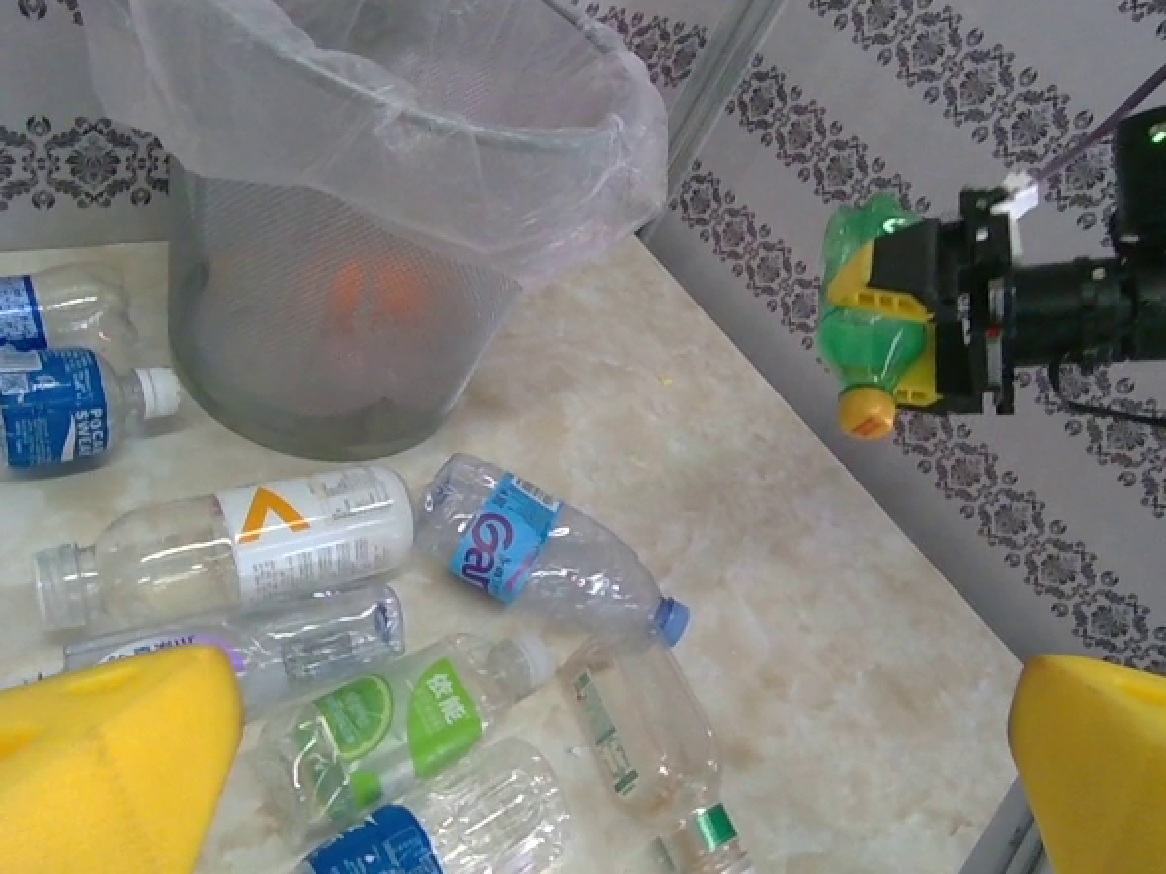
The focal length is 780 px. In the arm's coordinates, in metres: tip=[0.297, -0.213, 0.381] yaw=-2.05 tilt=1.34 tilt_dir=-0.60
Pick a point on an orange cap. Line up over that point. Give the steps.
Orange cap: at (866, 408)
Spot straight below the gripper: below the picture
Offset right in the picture ≈ 0.208 m
Offset up in the picture ≈ 0.277 m
Picture right, in the arm's axes = (cos(yaw), sin(yaw)) = (cos(-2.05), sin(-2.05)) = (-0.461, -0.887)
Picture up, in the arm's axes = (-sin(yaw), cos(yaw)) = (0.887, -0.461)
Move = offset right × picture right + offset up × picture up = 0.208 × (-0.461, -0.887) + 0.277 × (0.887, -0.461) = (0.150, -0.312) m
New position = tip + move = (0.297, -0.213) + (0.150, -0.312) = (0.447, -0.525) m
Length of the move = √(0.150² + (-0.312)²) = 0.346 m
Lined up before the move (within 0.02 m)? 0.346 ≥ 0.02, so no
